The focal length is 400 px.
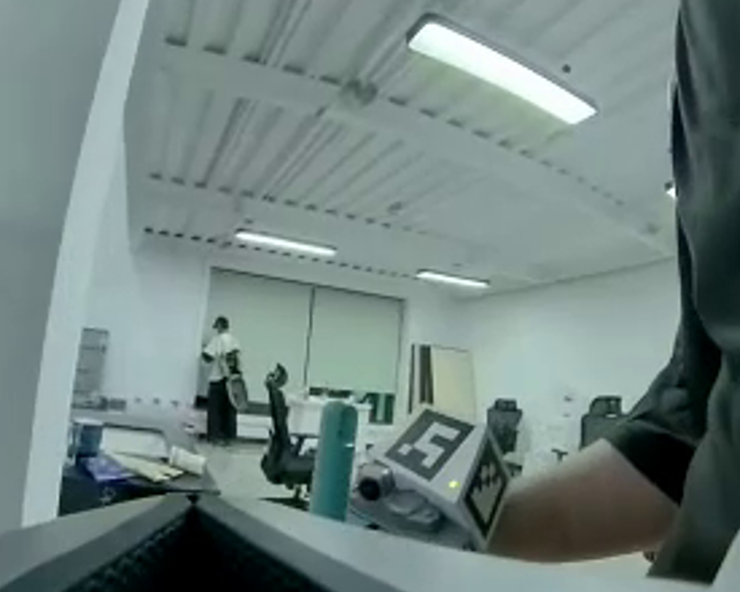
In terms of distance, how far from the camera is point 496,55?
1.79 m

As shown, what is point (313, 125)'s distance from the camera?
285.1 centimetres

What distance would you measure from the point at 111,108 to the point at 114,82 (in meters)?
0.03

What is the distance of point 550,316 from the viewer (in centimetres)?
533.8

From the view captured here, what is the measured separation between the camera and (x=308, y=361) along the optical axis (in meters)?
5.16

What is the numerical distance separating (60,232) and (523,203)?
4239 millimetres

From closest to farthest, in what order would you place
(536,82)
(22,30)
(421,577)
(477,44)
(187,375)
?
1. (421,577)
2. (22,30)
3. (477,44)
4. (536,82)
5. (187,375)

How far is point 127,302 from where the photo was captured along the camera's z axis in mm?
4567

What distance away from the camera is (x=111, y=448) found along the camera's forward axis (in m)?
0.96

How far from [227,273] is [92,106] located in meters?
4.88

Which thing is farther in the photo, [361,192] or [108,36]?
[361,192]

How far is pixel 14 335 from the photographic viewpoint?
21.3 centimetres

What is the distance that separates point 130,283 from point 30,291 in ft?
17.05

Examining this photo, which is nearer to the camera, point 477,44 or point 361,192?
point 477,44

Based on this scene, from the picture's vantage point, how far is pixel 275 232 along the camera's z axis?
4.32 m

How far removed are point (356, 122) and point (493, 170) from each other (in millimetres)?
1137

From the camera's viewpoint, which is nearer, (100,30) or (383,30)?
(100,30)

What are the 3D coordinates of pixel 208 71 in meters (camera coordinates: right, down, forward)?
(-0.829, -1.325, 2.050)

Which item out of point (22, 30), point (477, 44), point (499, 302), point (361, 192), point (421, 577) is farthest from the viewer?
point (499, 302)

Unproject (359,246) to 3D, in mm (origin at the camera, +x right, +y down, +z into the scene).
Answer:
(-110, -564, 4779)

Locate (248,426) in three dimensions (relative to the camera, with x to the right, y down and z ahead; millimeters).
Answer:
(-1520, 1775, 5169)

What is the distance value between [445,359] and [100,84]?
581.7 centimetres

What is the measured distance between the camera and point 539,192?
3.39m
